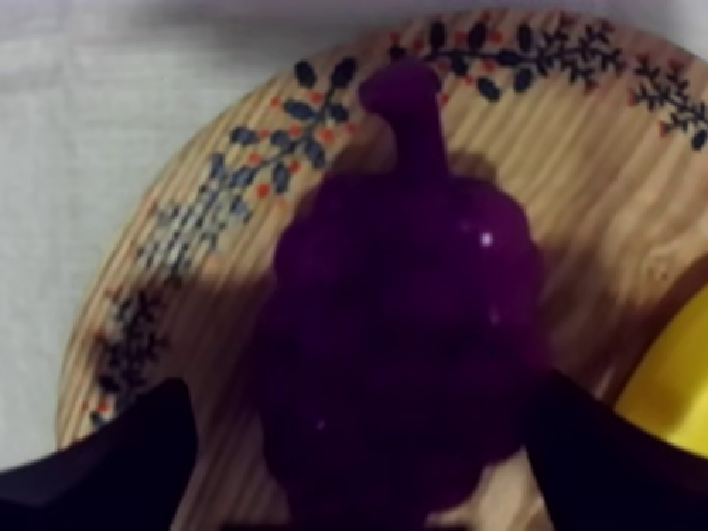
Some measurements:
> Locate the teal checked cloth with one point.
I don't see any teal checked cloth in this image.
> How much distance separates the camera from point (x=397, y=470)? I need it in millimetres.
111 mm
> How far would I have to move to get from the grapes seen at (x=402, y=325) to point (x=291, y=67) in a straight line? I need it in millimetres.
86 mm
> Point to the wooden board.
(x=573, y=154)
